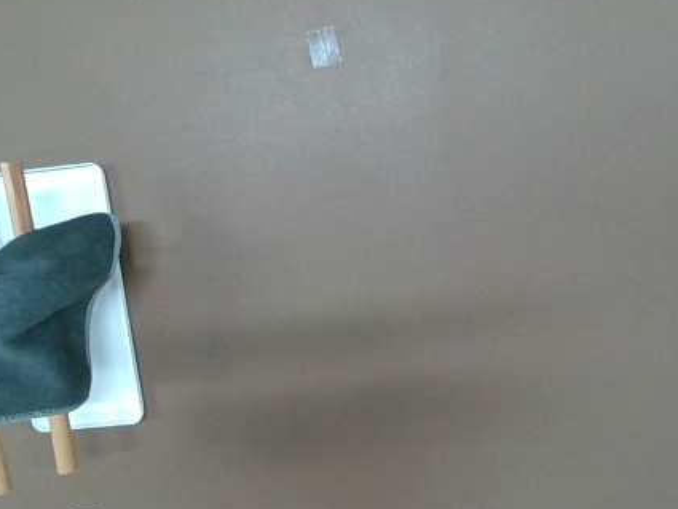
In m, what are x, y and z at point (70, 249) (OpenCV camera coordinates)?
(-0.199, -0.003, 0.455)

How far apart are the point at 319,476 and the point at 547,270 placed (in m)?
0.283

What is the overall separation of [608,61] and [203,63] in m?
0.340

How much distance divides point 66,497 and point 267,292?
0.285m

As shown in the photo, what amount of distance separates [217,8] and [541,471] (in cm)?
50.4

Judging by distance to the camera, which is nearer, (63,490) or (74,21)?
(74,21)

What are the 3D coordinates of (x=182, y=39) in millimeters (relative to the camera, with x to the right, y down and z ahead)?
(-132, -181, 529)

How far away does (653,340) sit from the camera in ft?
1.820

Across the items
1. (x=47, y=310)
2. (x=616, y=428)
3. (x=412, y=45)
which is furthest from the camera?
(x=616, y=428)

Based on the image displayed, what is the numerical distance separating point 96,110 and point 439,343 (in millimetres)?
364

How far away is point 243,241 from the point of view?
1.800ft

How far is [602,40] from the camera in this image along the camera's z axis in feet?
1.725

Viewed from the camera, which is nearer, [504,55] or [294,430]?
[504,55]

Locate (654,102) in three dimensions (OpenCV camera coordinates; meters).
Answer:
(0.266, -0.127, 0.531)

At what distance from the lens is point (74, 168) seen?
0.539 meters

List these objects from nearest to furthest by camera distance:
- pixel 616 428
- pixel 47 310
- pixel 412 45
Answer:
1. pixel 47 310
2. pixel 412 45
3. pixel 616 428

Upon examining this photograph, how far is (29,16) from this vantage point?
528 millimetres

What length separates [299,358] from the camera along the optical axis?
1.839 feet

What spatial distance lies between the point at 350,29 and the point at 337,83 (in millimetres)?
45

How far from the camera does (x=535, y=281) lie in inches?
21.65

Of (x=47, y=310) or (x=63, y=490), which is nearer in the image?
(x=47, y=310)

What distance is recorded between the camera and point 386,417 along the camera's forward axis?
0.566 metres

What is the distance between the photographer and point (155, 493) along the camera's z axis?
1.896 ft
